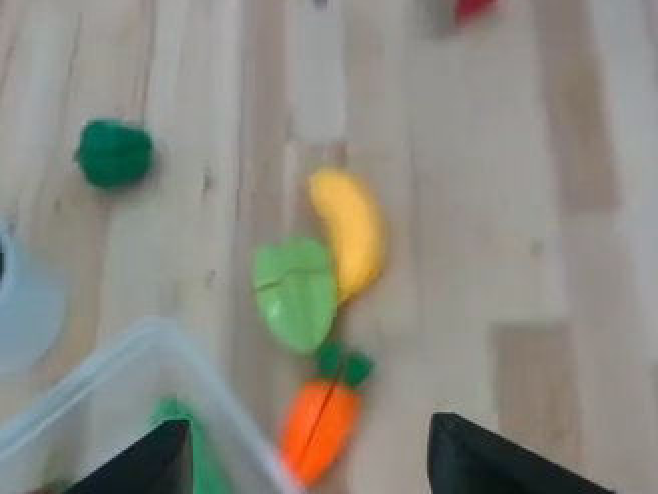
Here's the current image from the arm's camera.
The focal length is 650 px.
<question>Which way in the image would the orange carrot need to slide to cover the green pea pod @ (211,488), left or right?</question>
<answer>left</answer>
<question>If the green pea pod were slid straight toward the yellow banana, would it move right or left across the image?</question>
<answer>right</answer>
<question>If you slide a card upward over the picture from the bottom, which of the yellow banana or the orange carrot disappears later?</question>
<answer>the yellow banana</answer>
